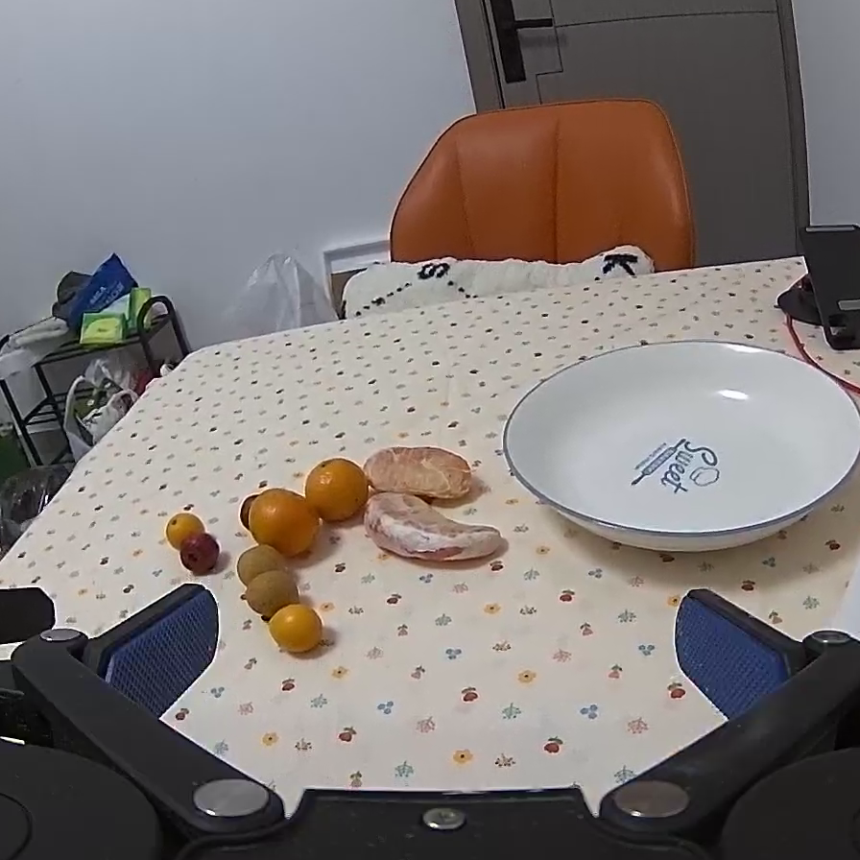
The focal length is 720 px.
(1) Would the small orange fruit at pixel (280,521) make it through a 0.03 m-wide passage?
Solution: No.
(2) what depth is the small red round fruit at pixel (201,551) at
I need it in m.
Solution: Depth: 0.407 m.
